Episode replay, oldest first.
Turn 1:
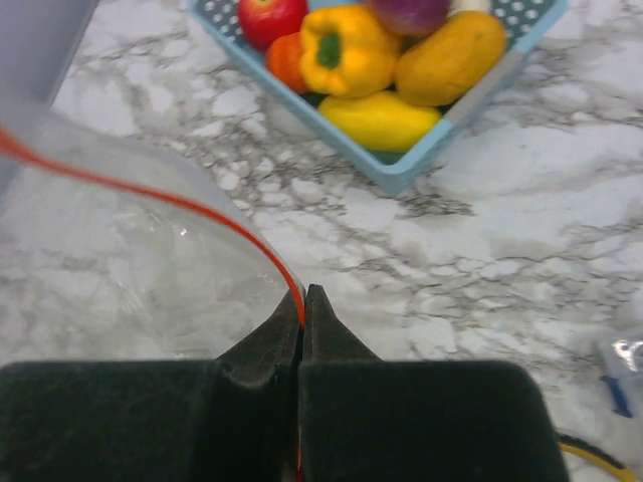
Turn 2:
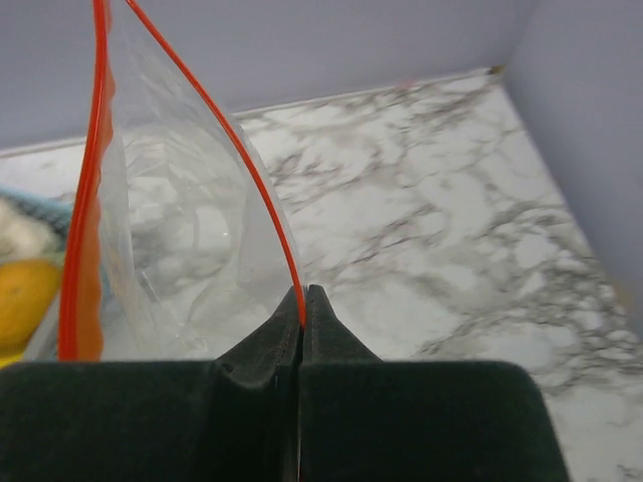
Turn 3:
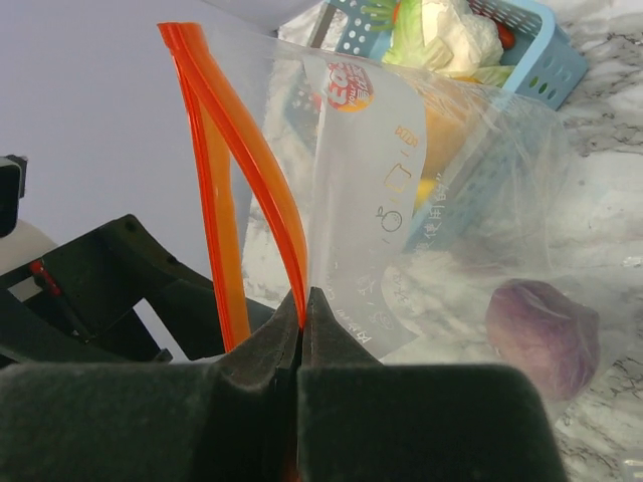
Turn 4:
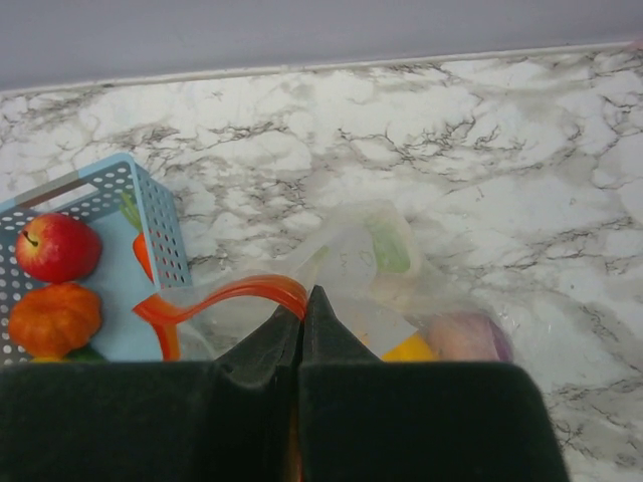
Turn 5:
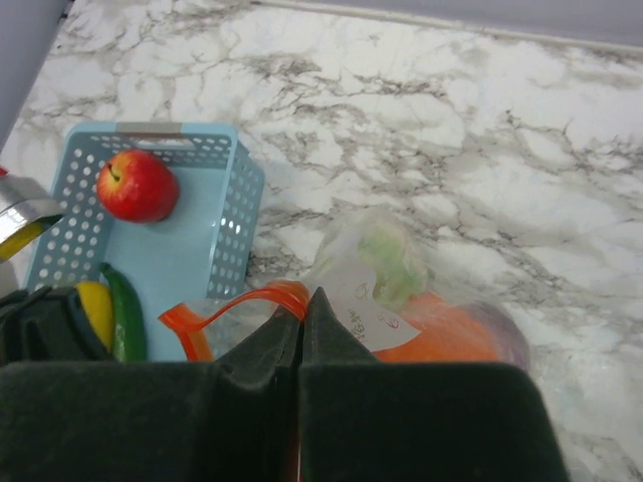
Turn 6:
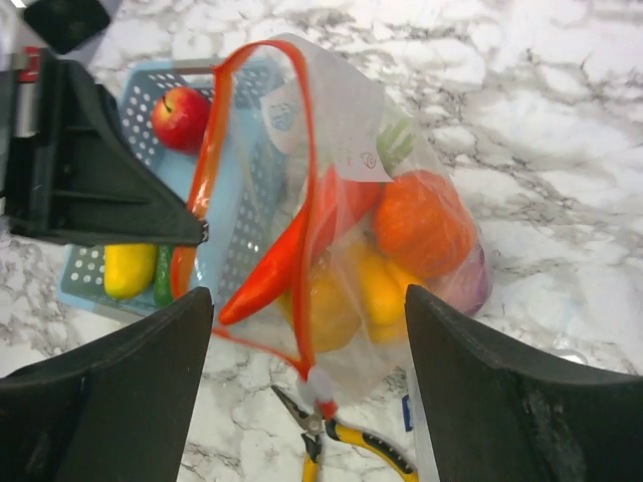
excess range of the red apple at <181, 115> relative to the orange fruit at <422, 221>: 18.9 centimeters.
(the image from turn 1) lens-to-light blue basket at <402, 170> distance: 30.5 centimeters.
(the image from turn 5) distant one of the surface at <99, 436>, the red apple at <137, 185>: The red apple at <137, 185>.
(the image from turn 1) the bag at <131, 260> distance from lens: 44.3 centimeters.
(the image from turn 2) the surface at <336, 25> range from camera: 45.2 centimeters.
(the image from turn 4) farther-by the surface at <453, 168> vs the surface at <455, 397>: 38.6 centimeters.
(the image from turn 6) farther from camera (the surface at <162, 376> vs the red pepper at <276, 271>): The red pepper at <276, 271>.
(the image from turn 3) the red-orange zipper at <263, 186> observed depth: 10.5 centimeters.
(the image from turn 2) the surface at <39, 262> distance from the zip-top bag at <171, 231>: 13.9 centimeters.
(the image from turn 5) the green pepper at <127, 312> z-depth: 42.3 centimeters.
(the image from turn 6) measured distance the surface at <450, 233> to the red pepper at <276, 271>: 12.2 centimeters.
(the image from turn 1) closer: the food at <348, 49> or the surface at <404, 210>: The food at <348, 49>.
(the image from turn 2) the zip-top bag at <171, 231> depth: 45.5 centimeters.
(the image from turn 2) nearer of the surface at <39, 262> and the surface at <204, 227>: The surface at <39, 262>.
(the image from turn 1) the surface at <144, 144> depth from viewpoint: 47.3 centimeters.
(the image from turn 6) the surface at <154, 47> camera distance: 60.5 centimeters.
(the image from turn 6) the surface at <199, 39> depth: 57.5 centimeters.
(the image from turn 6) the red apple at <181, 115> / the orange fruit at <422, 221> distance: 32.6 centimeters.
